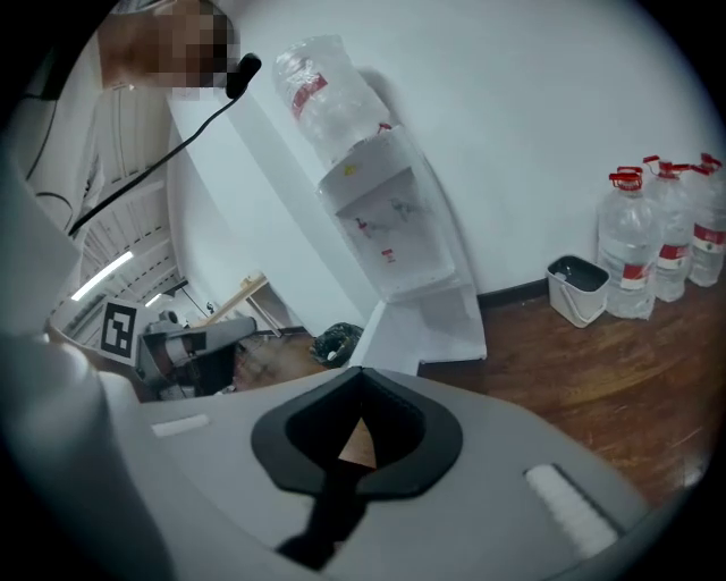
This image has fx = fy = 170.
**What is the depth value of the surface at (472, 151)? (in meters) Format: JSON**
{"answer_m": 0.438}

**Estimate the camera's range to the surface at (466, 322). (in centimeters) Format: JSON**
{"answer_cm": 51.9}

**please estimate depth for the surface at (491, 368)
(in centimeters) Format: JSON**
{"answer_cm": 54.2}

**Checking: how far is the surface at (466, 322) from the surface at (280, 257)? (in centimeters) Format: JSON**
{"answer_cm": 85.8}

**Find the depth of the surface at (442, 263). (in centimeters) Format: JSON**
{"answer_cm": 44.9}

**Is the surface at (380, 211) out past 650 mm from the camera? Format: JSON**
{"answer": false}

